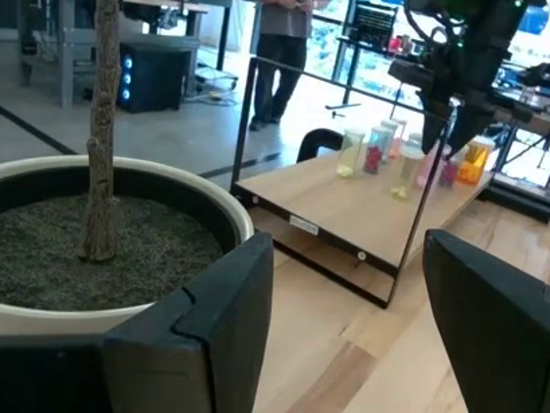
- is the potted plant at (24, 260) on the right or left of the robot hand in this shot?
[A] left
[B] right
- [A] left
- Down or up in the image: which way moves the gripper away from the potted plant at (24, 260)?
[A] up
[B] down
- [A] up
